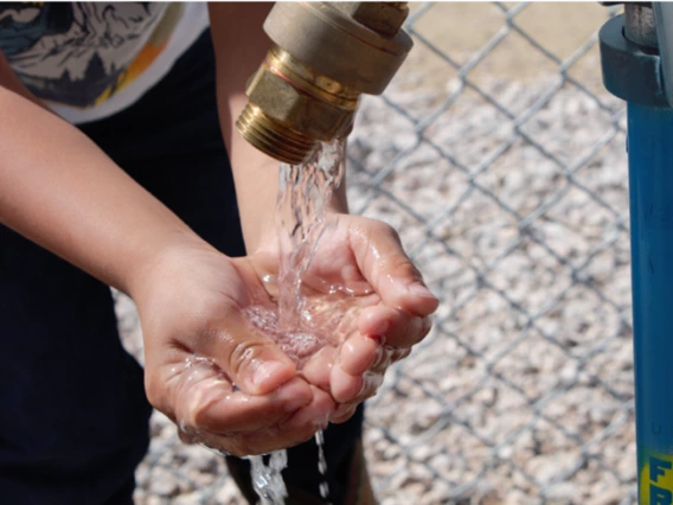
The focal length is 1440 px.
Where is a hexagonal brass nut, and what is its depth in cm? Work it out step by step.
Location: (297, 107)
Edge pixels: (248, 83), (347, 132)
Apparent span = √((347 - 248)² + (132 - 83)²) = 110 px
Physical span ≈ 4.7 cm
Depth = focal length · physical span / apparent span = 1440 · 4.7 / 110 = 61.5 cm
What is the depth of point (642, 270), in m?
0.626
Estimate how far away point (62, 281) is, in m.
0.874
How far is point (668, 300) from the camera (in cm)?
62.1
